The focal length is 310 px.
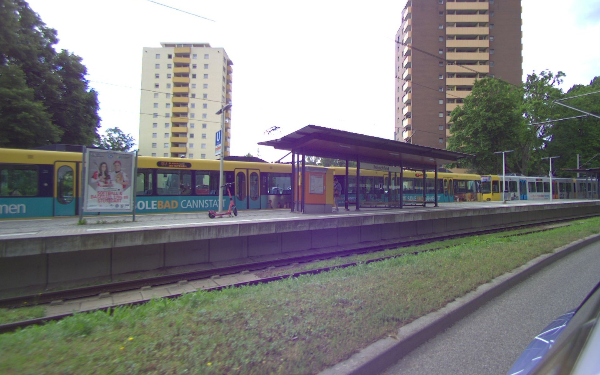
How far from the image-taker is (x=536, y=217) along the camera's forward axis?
21.1 m

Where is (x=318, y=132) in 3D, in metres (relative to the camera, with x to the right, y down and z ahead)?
(0.92, -1.99, 12.46)

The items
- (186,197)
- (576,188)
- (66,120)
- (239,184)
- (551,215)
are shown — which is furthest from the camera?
(576,188)

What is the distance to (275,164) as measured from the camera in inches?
672

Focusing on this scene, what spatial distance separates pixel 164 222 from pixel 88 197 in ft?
8.13

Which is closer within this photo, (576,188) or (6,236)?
(6,236)

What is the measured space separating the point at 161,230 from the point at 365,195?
50.7ft

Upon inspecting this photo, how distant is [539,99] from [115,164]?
2117 inches

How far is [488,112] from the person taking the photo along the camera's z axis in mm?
38747

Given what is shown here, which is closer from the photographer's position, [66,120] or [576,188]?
[66,120]

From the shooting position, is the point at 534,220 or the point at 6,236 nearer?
the point at 6,236

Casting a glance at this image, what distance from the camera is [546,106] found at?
44.4m

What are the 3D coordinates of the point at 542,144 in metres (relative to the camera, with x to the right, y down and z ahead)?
(37.97, -5.86, 47.77)

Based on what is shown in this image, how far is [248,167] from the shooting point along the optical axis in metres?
16.1

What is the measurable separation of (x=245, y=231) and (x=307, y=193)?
203 inches

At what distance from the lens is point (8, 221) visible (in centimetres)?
1003

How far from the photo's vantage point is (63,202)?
468 inches

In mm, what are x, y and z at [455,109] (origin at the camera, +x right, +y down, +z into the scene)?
(22892, -10328, 44634)

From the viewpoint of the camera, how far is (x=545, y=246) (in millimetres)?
6752

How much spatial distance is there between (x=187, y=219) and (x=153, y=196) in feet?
14.6

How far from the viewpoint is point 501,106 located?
132 ft

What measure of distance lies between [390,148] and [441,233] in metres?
4.41

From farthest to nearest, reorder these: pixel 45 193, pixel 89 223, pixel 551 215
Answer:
pixel 551 215, pixel 45 193, pixel 89 223
